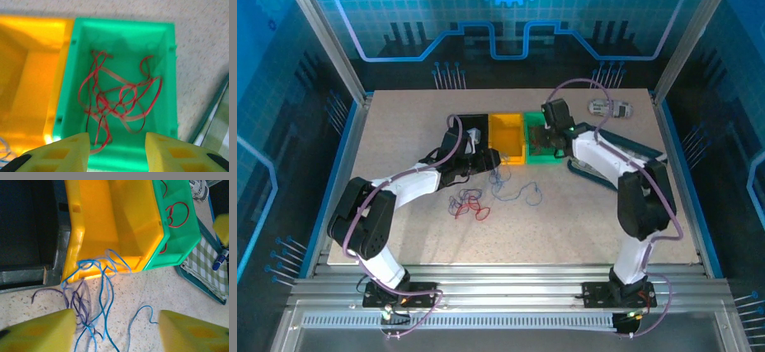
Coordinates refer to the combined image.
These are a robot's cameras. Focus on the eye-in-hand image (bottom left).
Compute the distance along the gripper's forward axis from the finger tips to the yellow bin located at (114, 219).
17.7 cm.
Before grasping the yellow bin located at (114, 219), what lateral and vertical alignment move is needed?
Left by 0.4 cm, then up by 3.5 cm.
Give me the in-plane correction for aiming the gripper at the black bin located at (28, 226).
Left by 10.0 cm, then up by 4.1 cm.
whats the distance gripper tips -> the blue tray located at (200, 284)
37.4 cm.
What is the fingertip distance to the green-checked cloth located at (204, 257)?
43.5 cm.
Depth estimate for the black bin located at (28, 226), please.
15.5 cm.
